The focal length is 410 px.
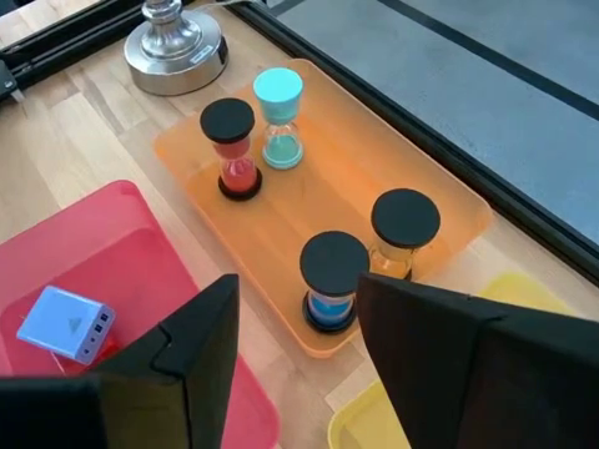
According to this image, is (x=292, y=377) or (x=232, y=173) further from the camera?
(x=232, y=173)

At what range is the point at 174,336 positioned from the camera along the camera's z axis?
69mm

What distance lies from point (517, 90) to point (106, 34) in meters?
1.57

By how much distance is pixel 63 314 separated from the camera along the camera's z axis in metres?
0.30

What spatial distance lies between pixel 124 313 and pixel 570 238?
0.41 metres

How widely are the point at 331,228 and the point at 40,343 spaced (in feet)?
0.87

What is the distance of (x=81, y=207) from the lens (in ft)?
1.13

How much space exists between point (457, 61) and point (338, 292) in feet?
5.72

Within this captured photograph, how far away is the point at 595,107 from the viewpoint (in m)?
1.58

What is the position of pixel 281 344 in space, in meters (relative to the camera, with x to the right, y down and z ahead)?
(-0.016, 0.103, 0.347)

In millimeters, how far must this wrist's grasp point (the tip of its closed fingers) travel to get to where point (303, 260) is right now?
167

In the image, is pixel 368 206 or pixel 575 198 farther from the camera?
pixel 575 198

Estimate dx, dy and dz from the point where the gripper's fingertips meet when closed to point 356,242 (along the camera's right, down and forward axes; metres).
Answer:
(0.037, -0.006, 0.172)

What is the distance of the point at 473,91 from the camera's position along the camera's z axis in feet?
5.36

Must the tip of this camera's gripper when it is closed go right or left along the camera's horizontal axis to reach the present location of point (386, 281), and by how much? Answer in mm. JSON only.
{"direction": "right", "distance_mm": 18}

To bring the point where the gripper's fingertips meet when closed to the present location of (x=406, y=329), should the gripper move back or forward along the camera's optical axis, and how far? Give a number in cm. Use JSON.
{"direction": "back", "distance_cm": 3.0}

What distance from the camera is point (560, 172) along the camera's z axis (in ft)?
4.71

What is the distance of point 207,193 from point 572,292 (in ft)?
1.14

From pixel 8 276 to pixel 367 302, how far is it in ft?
1.23

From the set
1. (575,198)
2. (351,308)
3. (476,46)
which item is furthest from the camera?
(476,46)

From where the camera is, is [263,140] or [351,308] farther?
[263,140]

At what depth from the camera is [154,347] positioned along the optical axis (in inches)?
2.55

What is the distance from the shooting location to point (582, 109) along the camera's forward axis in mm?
1580

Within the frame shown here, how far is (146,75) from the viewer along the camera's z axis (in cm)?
47.5

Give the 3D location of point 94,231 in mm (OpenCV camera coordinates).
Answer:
(-196, 7, 372)

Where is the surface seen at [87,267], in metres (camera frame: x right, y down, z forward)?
(-0.208, 0.042, 0.382)

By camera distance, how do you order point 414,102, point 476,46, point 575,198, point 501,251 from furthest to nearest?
point 476,46 → point 414,102 → point 575,198 → point 501,251
